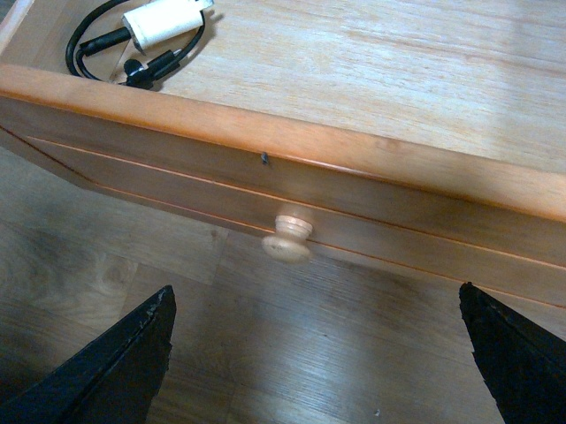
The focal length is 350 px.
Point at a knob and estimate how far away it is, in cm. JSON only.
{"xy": [287, 239], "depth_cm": 15.7}
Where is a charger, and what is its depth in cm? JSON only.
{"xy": [167, 23], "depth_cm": 22.9}
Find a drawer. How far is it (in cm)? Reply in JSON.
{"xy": [370, 155], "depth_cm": 9.9}
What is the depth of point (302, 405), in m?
0.44
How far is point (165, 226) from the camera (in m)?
0.55
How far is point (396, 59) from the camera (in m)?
0.23
